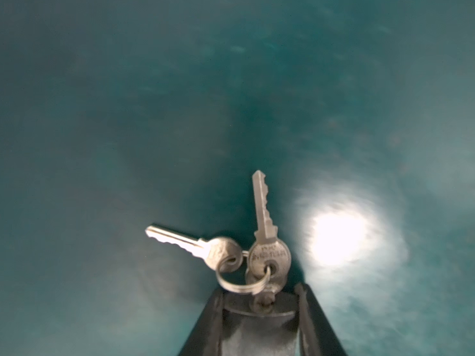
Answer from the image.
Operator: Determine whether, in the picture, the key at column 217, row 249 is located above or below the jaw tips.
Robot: above
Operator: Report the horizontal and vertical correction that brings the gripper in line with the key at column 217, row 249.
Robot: left: 1.6 cm, up: 2.2 cm
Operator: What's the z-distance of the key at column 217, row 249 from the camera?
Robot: 9.0 cm
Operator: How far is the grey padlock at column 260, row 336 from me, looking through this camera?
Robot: 8.1 cm
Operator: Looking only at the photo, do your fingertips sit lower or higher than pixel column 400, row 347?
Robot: higher
